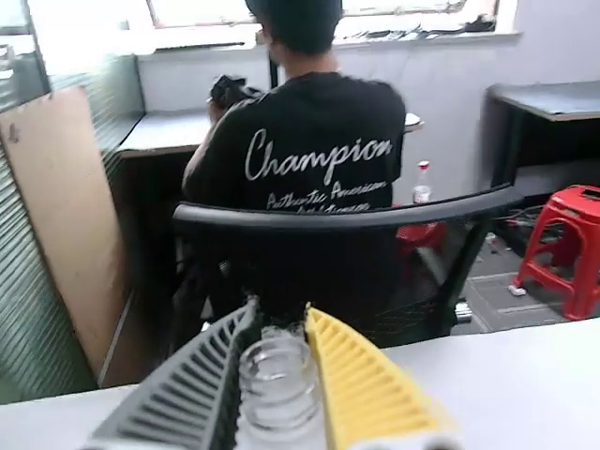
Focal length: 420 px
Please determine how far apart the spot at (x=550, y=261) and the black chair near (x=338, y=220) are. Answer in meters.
Approximately 1.73 m.
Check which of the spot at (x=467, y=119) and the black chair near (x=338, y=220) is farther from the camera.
The spot at (x=467, y=119) sits farther back.
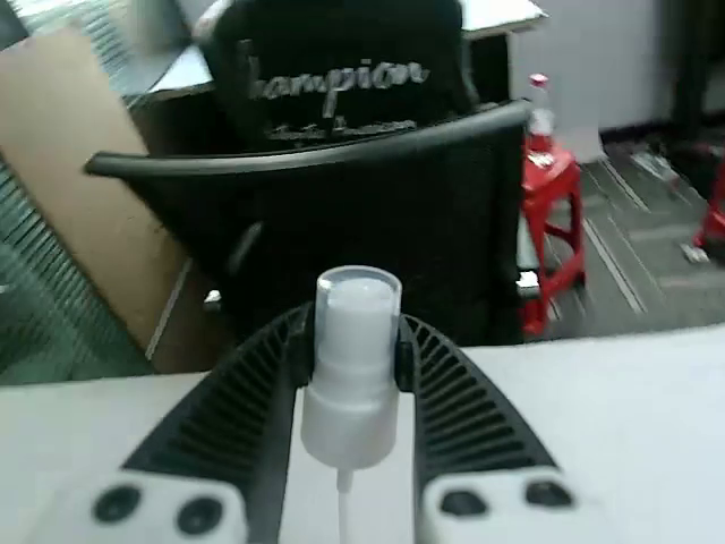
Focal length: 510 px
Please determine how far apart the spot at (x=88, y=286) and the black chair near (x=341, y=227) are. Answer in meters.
Approximately 0.84 m.
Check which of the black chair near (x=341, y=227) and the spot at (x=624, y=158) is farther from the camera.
The spot at (x=624, y=158) sits farther back.
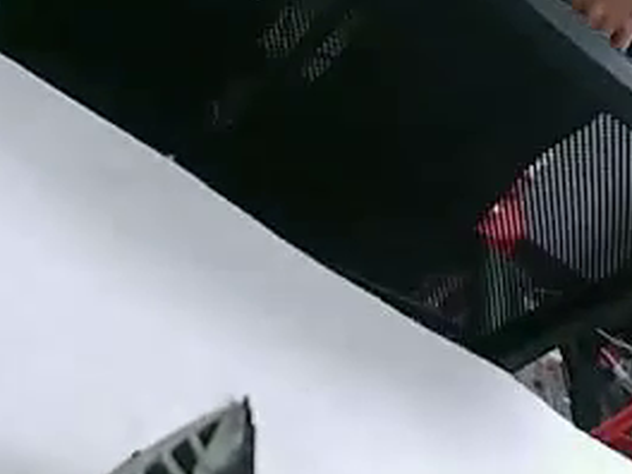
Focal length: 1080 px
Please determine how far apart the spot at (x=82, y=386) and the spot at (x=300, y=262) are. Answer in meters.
Approximately 0.18 m.
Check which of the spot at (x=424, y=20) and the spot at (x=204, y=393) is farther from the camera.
The spot at (x=424, y=20) sits farther back.
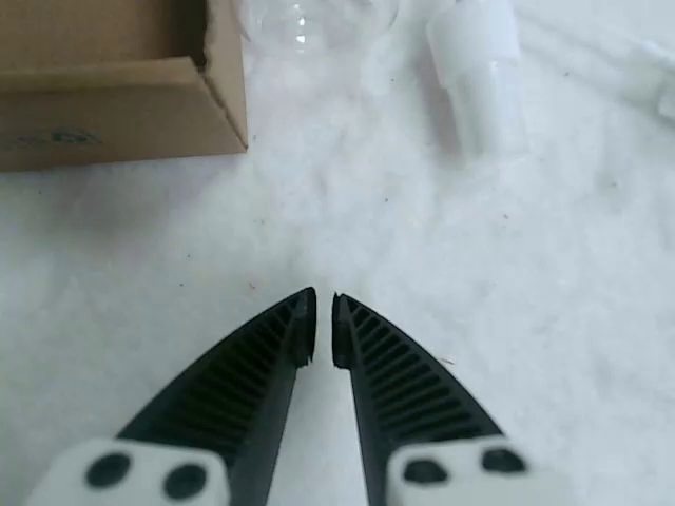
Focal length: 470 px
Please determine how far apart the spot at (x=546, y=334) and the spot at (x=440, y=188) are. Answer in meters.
Approximately 0.06 m.
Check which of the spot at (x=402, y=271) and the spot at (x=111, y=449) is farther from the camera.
The spot at (x=402, y=271) sits farther back.
